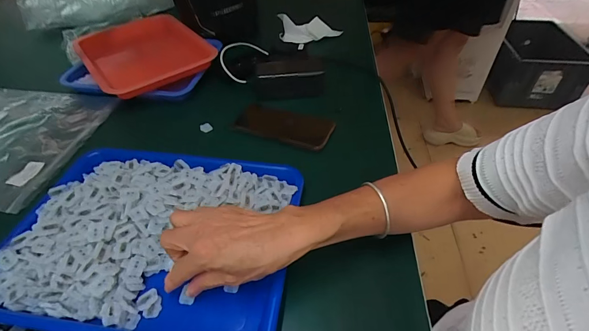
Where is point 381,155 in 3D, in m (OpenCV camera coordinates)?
(0.164, -0.019, 0.614)

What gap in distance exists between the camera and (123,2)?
0.899 metres

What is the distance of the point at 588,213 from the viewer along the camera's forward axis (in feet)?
0.670

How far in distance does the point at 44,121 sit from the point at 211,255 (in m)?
0.487

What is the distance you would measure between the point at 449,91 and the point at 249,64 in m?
1.272

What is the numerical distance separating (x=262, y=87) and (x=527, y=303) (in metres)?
0.528

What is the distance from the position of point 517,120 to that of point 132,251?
1.913 meters

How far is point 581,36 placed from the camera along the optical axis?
6.900 ft

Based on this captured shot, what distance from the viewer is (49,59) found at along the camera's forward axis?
0.764m

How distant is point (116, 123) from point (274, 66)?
0.301 meters

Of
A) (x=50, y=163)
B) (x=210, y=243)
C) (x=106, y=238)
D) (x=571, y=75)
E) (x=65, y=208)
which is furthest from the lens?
(x=571, y=75)

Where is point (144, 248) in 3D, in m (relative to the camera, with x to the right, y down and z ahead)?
(-0.168, 0.093, 0.364)

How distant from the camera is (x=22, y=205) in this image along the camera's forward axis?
1.457 ft

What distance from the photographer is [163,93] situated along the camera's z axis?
1.980 ft

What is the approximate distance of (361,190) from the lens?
1.155 ft

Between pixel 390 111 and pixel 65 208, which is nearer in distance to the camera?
pixel 65 208

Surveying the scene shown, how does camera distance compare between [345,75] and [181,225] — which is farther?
[345,75]

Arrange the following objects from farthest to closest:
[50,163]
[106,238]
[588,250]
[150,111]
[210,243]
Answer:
[150,111] > [50,163] > [106,238] > [210,243] > [588,250]

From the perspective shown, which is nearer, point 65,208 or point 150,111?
point 65,208

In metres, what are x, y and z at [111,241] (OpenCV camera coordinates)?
(-0.207, 0.086, 0.367)

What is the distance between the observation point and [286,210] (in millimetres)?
327

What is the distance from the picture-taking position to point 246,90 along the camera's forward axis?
632 mm

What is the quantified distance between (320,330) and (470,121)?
5.735 ft
